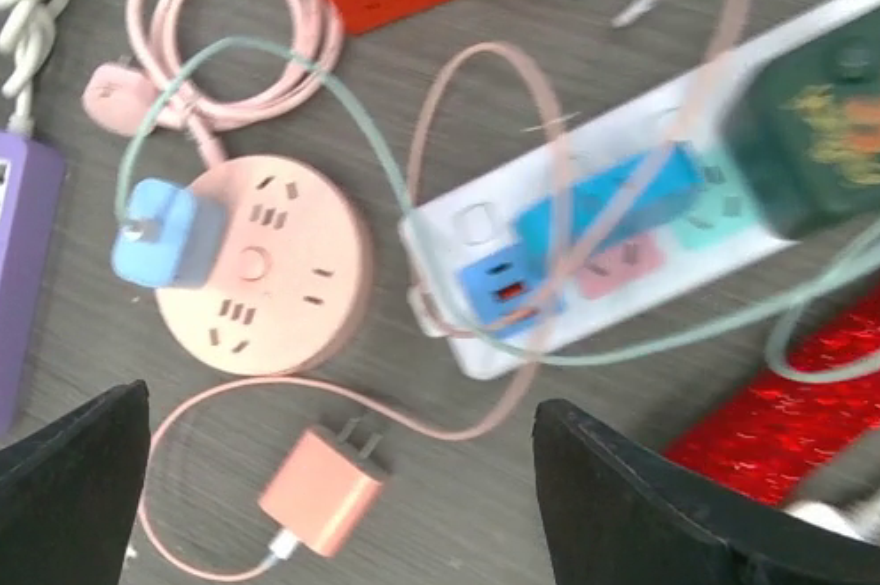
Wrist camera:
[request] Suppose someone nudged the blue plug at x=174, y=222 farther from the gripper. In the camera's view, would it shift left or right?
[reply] left
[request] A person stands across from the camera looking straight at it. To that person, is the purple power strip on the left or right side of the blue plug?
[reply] right
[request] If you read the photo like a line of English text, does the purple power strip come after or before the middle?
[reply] before
